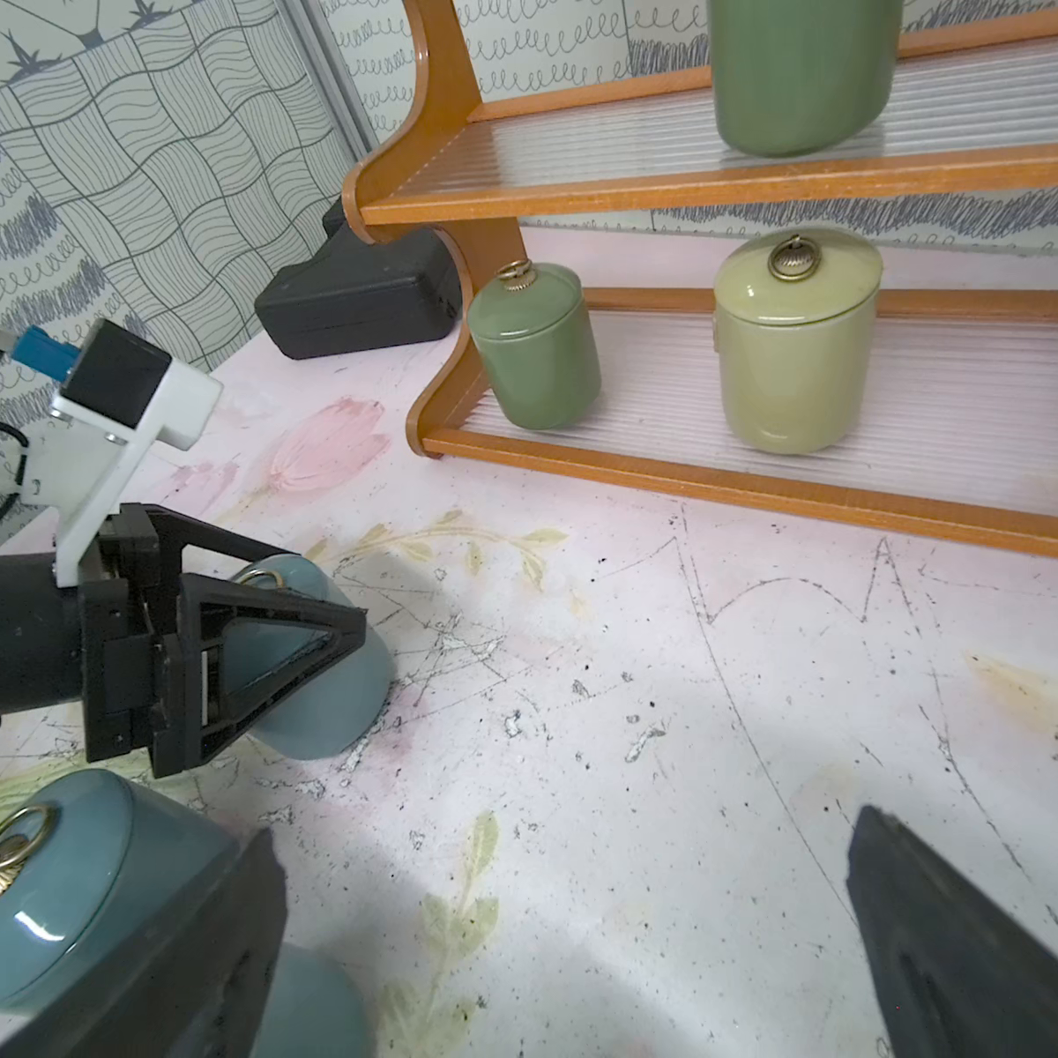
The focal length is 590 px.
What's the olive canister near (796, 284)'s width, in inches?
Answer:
Roughly 3.0in
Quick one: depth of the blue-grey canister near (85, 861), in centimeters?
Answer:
Roughly 22.1cm
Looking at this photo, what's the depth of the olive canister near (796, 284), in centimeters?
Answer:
Roughly 28.0cm
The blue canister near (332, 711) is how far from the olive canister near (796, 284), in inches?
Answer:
Roughly 11.6in
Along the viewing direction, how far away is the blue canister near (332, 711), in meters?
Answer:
Roughly 0.292m
